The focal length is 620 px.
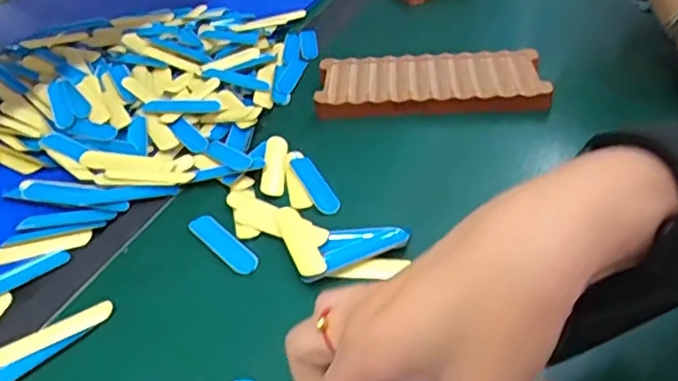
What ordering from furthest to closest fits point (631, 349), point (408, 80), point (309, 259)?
point (408, 80), point (309, 259), point (631, 349)

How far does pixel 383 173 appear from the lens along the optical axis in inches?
19.79

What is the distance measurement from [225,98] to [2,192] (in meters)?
0.173

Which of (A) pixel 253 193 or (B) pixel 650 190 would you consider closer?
(B) pixel 650 190

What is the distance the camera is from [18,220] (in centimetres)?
40.2

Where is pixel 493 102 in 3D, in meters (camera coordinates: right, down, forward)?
(0.114, -0.065, 0.462)

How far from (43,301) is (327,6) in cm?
42.5

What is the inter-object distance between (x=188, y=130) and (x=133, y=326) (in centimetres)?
17.9

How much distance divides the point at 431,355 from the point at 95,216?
0.271 m

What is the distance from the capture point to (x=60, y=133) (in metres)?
0.473

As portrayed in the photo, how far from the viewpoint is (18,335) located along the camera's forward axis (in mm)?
324

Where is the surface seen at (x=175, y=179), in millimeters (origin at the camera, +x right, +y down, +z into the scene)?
(-110, -8, 420)

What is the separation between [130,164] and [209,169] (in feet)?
0.189

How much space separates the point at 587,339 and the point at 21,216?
0.347m

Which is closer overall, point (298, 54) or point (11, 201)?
point (11, 201)

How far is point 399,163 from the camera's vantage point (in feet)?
1.632

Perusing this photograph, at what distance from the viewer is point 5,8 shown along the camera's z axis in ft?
2.669

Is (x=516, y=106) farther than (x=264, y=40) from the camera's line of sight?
No

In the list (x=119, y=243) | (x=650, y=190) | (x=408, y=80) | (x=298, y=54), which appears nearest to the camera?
(x=650, y=190)

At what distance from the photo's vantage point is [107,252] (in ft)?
1.246

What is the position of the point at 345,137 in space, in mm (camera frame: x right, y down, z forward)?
(5, -41, 489)

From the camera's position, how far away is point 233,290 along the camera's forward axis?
34.3 cm

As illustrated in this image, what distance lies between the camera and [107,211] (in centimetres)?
39.9
